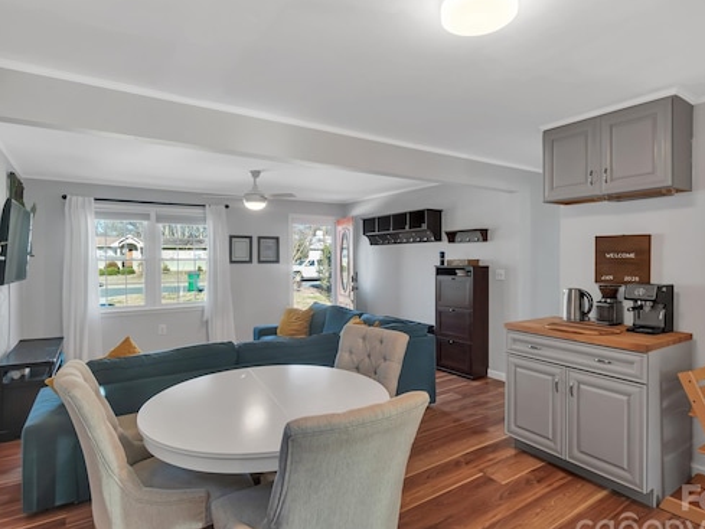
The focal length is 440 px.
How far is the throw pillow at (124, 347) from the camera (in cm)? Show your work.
Edges: (106, 358), (129, 336)
Physical size ≈ 22.2 cm
Size in the image = sqrt((129 - 106)^2 + (358 - 336)^2) = 32 px
Depth = focal length * physical size / size in the image = 440 * 22.2 / 32 = 305.2 cm
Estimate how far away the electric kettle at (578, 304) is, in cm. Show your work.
Edges: (577, 287), (577, 322)
Physical size ≈ 24.2 cm
Size in the image = 322 - 287 = 35 px
Depth = focal length * physical size / size in the image = 440 * 24.2 / 35 = 304.2 cm
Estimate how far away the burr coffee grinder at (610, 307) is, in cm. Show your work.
Edges: (609, 284), (609, 325)
Physical size ≈ 27.6 cm
Size in the image = 325 - 284 = 41 px
Depth = focal length * physical size / size in the image = 440 * 27.6 / 41 = 296.2 cm
